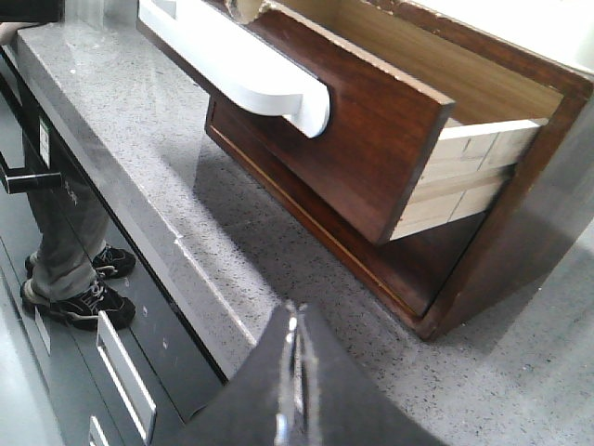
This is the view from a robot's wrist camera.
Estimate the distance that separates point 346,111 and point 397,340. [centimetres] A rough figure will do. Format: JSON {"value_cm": 19}
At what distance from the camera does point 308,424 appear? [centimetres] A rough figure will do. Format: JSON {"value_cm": 7}
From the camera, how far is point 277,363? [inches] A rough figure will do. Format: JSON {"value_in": 3}
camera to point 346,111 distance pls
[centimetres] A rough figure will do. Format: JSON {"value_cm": 23}
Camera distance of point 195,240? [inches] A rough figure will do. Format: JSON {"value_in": 15}
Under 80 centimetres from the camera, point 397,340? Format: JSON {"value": true}
